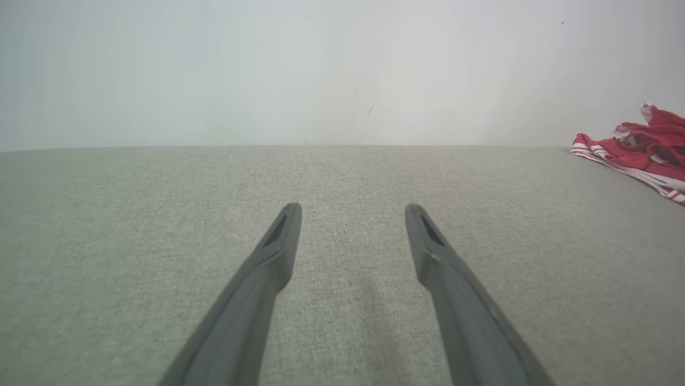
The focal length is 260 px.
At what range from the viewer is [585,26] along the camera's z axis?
508 mm

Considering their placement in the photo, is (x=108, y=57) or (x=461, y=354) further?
(x=108, y=57)

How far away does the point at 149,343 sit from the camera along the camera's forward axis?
0.104 m

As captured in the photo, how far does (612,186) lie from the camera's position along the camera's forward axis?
0.295 meters

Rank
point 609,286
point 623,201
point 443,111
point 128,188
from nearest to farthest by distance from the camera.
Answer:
point 609,286
point 128,188
point 623,201
point 443,111

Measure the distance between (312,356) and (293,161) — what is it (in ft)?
0.622

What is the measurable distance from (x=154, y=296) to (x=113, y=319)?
0.017 meters

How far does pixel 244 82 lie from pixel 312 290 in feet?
1.302

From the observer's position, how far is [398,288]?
13.9cm

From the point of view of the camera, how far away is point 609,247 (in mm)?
189

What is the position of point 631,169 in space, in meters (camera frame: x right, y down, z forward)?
(0.405, -0.048, 0.340)

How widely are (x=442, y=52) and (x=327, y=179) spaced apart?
0.403m

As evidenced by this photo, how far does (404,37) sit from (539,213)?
374 millimetres

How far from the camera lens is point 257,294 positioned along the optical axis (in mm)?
70

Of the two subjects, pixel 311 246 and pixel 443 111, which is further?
pixel 443 111

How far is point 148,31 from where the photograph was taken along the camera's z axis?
1.133ft

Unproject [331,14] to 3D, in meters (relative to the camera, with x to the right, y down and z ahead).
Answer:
(-0.018, -0.293, 0.395)

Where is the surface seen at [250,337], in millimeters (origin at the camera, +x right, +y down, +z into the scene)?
(-23, 33, 63)

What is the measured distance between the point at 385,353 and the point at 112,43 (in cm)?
50.1

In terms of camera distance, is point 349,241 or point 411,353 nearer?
point 411,353

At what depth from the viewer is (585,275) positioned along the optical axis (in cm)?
16.2

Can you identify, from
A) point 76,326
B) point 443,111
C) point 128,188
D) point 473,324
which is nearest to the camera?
point 473,324

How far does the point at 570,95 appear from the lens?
59.7 cm
